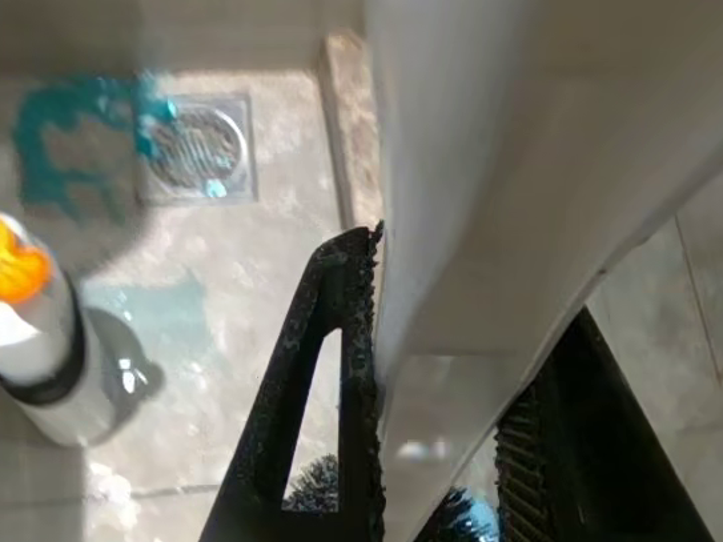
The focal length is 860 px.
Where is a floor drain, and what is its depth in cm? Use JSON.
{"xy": [199, 165], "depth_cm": 73.3}
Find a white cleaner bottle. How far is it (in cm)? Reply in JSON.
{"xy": [15, 308], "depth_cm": 42.1}
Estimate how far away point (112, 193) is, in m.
0.710
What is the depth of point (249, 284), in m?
0.703
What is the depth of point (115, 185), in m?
0.714
